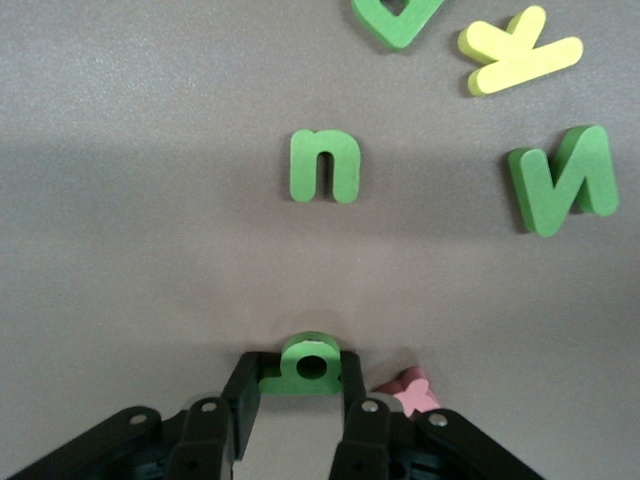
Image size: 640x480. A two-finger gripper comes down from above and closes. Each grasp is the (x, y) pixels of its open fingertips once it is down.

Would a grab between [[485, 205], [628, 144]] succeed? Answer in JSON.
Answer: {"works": true}

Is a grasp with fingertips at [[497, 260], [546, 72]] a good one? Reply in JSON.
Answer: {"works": false, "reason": "slips"}

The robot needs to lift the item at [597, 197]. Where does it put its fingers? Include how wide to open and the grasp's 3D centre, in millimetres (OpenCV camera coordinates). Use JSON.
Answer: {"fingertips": [[486, 209], [631, 151]], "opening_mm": 53, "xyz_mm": [83, -22, 136]}

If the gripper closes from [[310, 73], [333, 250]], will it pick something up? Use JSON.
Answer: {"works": true}

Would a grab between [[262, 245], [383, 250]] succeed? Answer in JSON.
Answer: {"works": false, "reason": "misses"}

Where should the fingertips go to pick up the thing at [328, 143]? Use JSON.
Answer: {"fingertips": [[261, 165], [389, 167]]}

